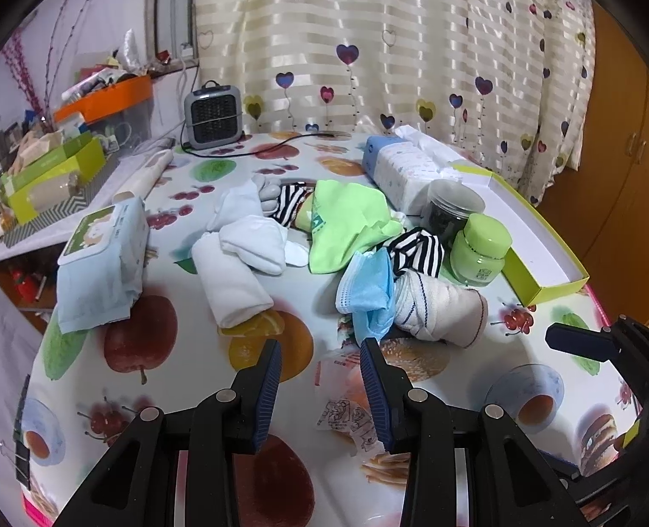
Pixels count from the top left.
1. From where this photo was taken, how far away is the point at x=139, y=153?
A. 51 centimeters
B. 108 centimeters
A.
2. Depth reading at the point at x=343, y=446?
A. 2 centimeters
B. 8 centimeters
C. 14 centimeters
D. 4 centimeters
C.
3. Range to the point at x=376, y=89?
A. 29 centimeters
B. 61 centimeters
B.
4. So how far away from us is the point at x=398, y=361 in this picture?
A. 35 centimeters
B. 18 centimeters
B.
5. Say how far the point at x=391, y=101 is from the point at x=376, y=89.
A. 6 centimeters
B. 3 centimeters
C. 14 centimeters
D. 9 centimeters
A.
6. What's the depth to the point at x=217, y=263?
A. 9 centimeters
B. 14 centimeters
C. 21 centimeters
C.
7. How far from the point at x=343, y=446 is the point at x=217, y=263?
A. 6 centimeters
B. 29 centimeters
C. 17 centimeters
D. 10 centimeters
C.
